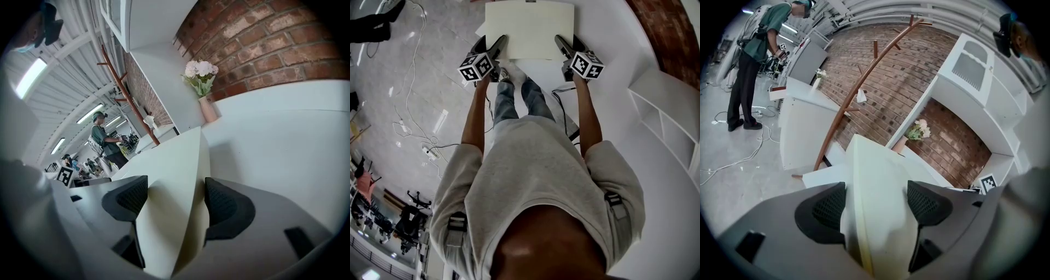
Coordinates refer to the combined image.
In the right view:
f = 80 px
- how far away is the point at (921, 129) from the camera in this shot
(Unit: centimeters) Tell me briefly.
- About 48.1 centimetres.
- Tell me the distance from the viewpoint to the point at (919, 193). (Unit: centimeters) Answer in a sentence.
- The camera is 6.6 centimetres from the point at (919, 193).
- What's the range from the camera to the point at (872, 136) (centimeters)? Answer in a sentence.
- It's about 79.6 centimetres away.
